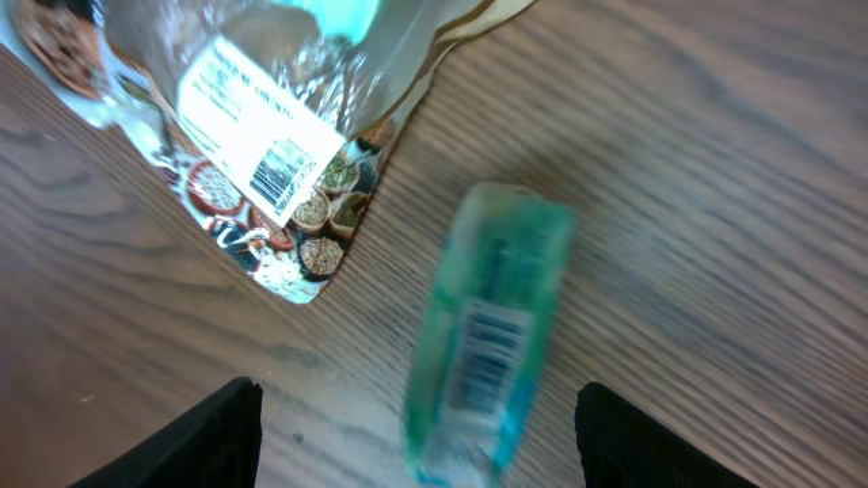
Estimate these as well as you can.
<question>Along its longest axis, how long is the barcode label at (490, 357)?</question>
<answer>0.028 m</answer>
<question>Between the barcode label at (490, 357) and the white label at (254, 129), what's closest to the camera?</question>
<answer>The barcode label</answer>
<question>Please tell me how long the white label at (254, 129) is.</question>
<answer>0.050 m</answer>
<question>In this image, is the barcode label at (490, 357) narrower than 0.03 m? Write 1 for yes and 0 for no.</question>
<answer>1</answer>
